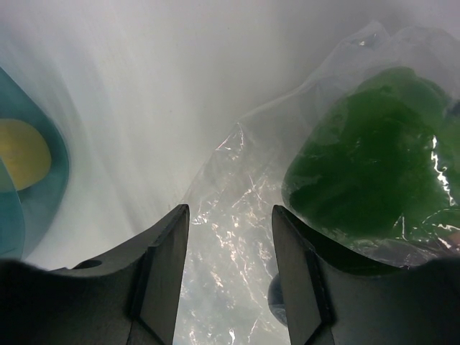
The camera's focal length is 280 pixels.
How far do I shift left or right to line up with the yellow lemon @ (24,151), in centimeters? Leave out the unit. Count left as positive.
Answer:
+16.2
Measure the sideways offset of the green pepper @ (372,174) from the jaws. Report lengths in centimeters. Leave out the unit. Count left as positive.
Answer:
-5.7
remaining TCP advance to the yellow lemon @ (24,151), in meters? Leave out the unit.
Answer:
0.075
